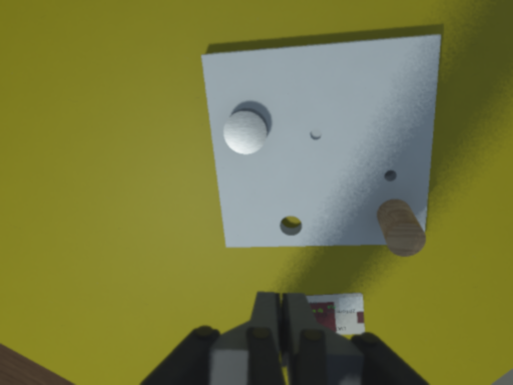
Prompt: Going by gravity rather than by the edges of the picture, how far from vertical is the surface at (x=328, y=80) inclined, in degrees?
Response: 90

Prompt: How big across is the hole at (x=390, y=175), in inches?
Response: 0.4

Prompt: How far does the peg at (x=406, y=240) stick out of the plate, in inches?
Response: 1.9

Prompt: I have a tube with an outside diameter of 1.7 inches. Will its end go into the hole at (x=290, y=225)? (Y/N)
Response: N

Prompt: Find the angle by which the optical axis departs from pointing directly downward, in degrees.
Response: 23

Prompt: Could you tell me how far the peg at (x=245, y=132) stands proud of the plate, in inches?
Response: 0.5

